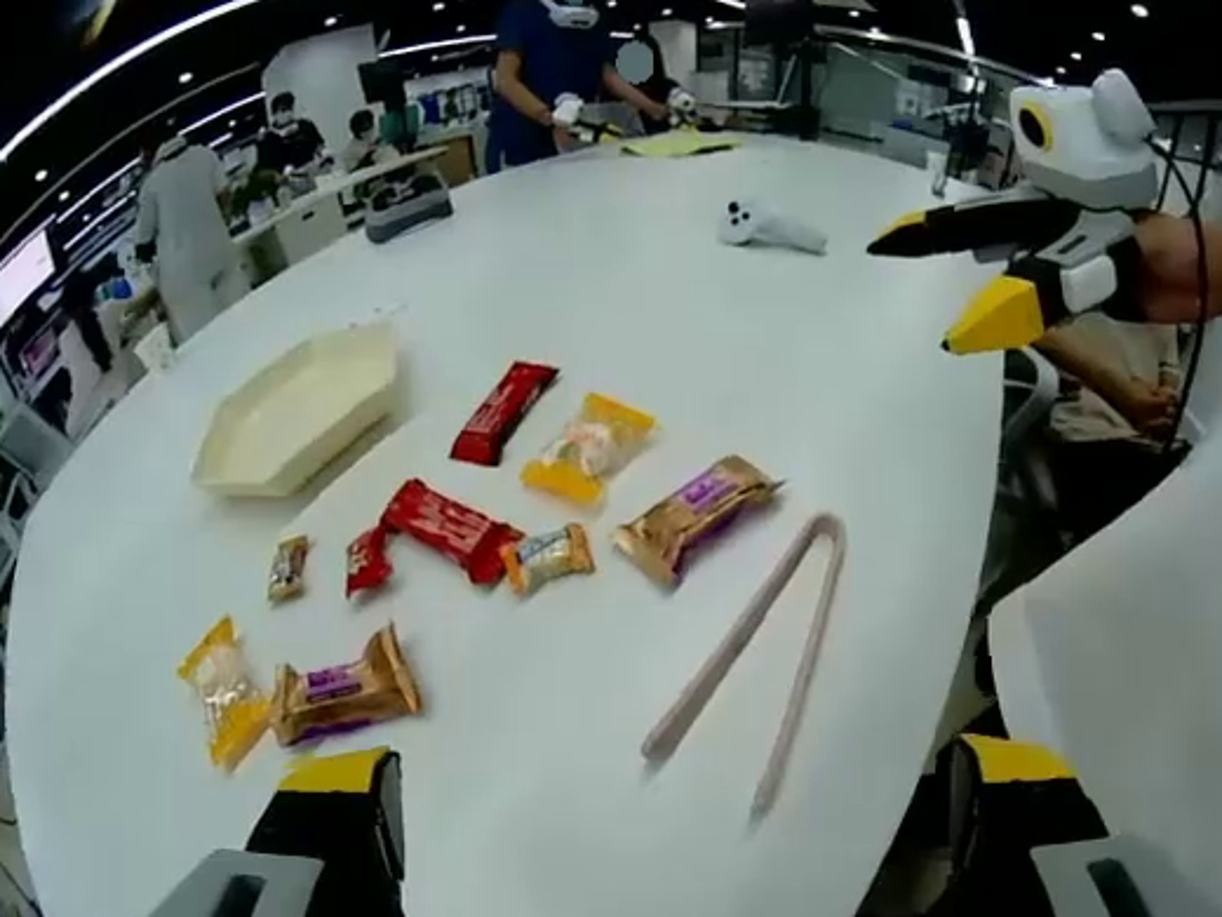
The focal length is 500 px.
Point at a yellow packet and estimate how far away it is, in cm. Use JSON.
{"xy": [609, 433], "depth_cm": 27.1}
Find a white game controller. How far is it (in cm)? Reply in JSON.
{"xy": [750, 222], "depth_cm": 49.5}
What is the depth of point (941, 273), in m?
0.493
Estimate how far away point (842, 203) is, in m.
0.693
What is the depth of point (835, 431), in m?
0.294
